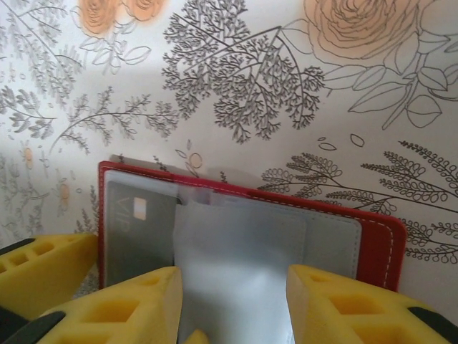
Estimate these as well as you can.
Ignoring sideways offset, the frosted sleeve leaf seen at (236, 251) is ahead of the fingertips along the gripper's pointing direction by 2.1 centimeters.
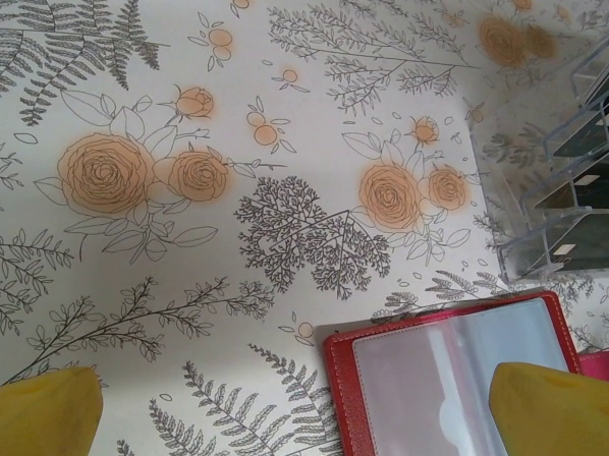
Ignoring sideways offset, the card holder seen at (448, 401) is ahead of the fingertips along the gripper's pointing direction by 7.2 centimeters.
